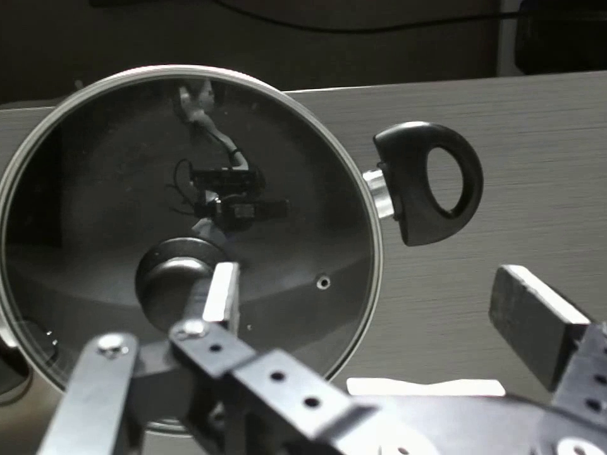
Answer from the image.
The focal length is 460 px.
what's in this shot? A gripper is reaching over a pot with a glass lid and black side handles, sitting on a grey streaky table.
How much farther from the viewer is point (544, 32) than the dark knob near (169, 284)? Give it in inches. 32 inches
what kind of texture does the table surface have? fine streaks, like wood grain
Which sits in front relative to the camera, point (277, 339) or point (533, 19)? point (277, 339)
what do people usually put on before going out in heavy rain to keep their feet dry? rain boots
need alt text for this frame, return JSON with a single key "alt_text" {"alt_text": "Robot gripper above a pot with a glass lid on a grey table"}
